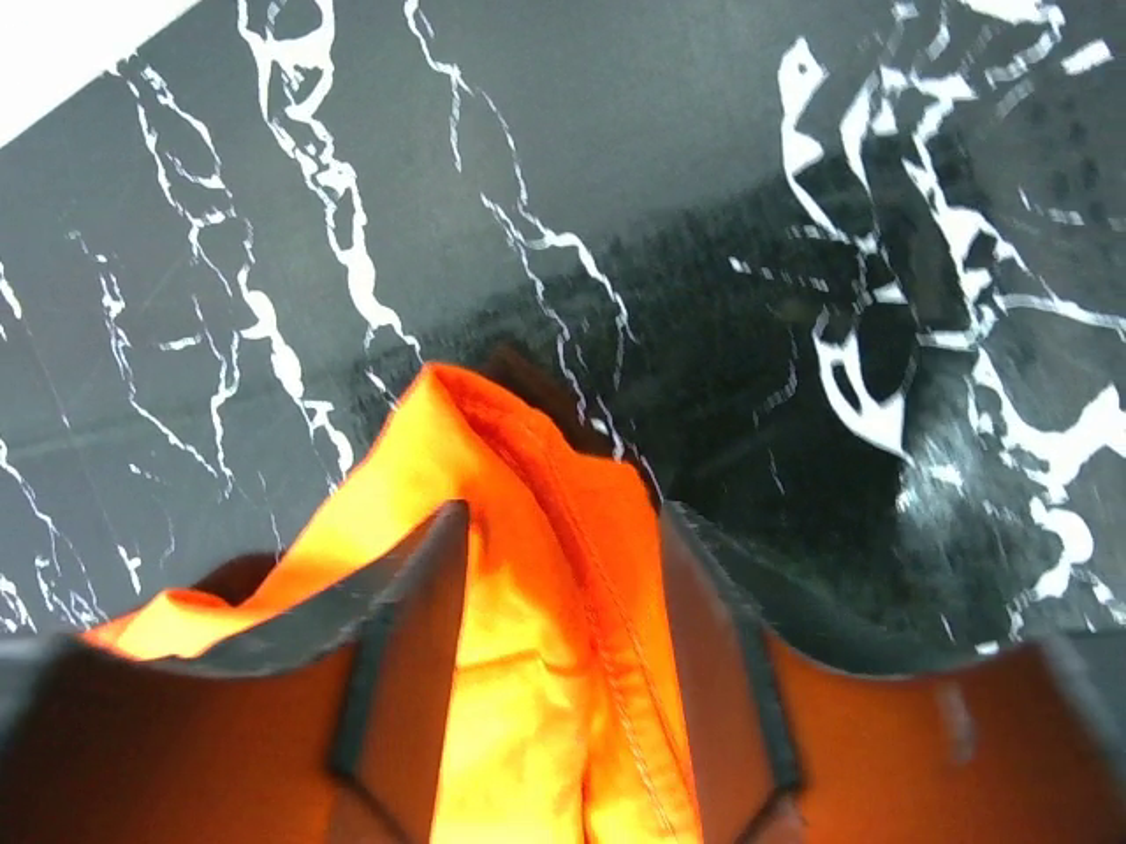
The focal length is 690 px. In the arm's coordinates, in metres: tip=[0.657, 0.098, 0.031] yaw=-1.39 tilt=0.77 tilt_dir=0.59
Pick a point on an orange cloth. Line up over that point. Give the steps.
Orange cloth: pixel (565, 728)
Where the gripper would land: (561, 519)
Offset right in the image ≈ 0.004 m
Offset up in the image ≈ -0.044 m
Image right, in the arm's axes = (cos(yaw), sin(yaw)) = (cos(-1.39), sin(-1.39)) = (0.180, -0.984)
Image up, in the arm's axes = (-sin(yaw), cos(yaw)) = (0.984, 0.180)
Move = offset right × image right + offset up × image up = 0.004 × (0.180, -0.984) + (-0.044) × (0.984, 0.180) = (-0.043, -0.012) m
Target = tip + move = (0.657, 0.098) + (-0.043, -0.012) = (0.614, 0.086) m
Distance to move = √((-0.043)² + (-0.012)²) = 0.045 m
Lined up to begin with (within 0.02 m)? 0.045 ≥ 0.02, so no
